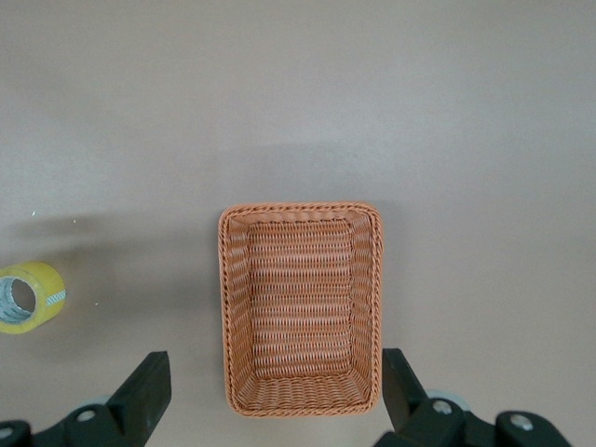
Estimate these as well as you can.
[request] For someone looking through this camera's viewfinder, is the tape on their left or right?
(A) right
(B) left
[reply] B
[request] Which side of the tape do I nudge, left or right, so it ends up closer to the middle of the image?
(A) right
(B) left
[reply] B
